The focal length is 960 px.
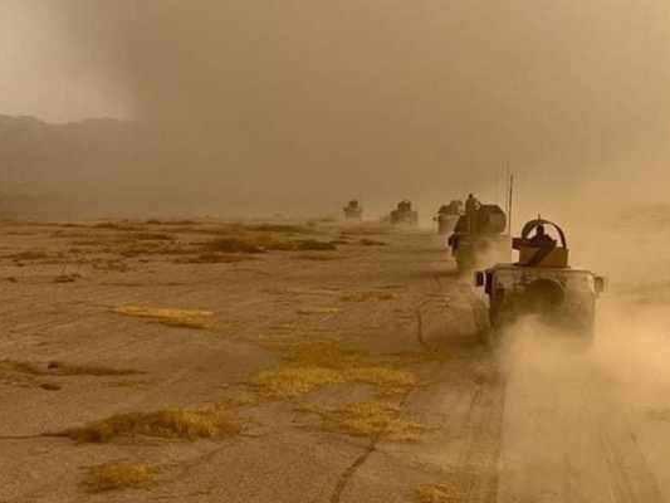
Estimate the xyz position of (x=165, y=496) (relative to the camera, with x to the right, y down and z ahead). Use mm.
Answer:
(-1653, 2383, 9406)

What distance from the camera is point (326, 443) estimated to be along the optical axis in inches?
455

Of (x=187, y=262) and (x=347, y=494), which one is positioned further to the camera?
(x=187, y=262)

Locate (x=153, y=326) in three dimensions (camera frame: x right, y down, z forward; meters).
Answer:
(-4.03, 1.67, 21.49)

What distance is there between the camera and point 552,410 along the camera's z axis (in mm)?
13455

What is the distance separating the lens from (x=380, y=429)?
1221cm

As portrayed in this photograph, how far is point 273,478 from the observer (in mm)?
10105

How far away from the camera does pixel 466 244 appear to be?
34.5 m

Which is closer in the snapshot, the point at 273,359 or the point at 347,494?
the point at 347,494

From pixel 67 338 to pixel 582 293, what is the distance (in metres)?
10.2

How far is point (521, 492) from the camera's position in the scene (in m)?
9.70

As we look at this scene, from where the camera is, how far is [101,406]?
1325 centimetres

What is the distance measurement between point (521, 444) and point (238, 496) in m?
3.81

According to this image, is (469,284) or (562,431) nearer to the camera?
(562,431)

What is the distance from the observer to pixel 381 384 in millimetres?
15255

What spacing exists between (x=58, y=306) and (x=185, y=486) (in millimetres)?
15898

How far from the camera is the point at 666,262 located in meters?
40.9

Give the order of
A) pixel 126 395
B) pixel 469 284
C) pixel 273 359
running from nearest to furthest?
pixel 126 395 < pixel 273 359 < pixel 469 284

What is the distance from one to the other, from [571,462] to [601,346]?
8554 millimetres

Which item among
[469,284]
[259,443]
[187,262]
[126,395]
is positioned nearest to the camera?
[259,443]

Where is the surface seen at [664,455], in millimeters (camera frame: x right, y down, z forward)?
(3808, 2361, 11131)

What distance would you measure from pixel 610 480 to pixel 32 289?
2192 centimetres

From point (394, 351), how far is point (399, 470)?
8.23 metres
